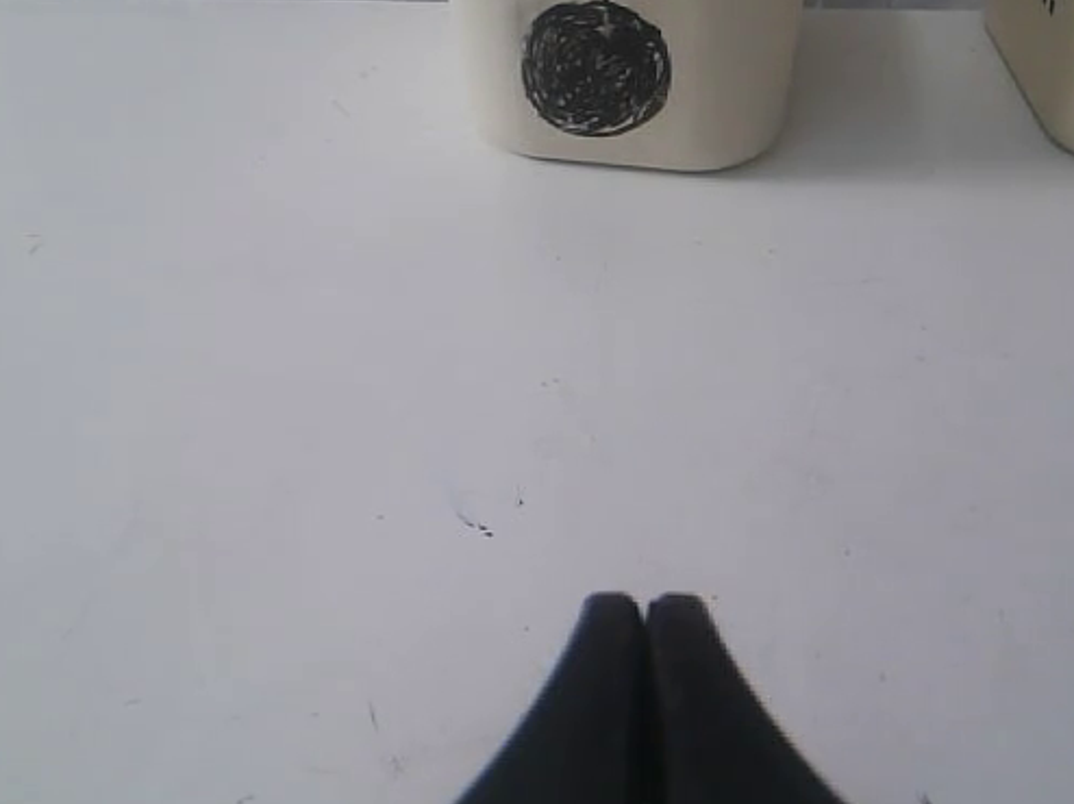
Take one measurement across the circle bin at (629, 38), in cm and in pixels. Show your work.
Actual span ~ 14.8 cm
Opposite edges: (461, 42), (794, 42)
Span in pixels = 794 - 461 = 333 px
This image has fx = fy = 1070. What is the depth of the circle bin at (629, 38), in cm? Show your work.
Distance from the camera = focal length * actual span / span in pixels = 1070 * 14.8 / 333 = 47.6 cm
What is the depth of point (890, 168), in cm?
51.8
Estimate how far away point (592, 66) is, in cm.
46.3
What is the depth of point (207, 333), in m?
0.404
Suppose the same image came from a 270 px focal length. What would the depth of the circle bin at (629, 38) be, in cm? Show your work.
Distance from the camera = focal length * actual span / span in pixels = 270 * 14.8 / 333 = 12.0 cm
